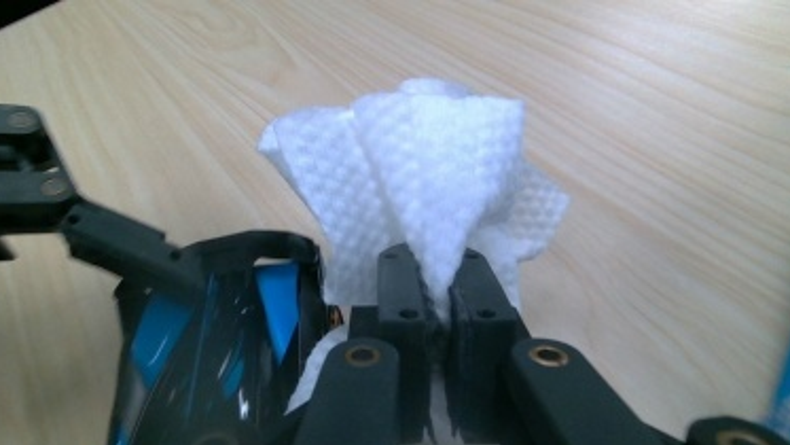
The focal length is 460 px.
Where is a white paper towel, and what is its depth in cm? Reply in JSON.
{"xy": [405, 166], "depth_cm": 9.5}
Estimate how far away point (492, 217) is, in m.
0.103
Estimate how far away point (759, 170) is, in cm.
16.3
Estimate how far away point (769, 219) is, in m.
0.151
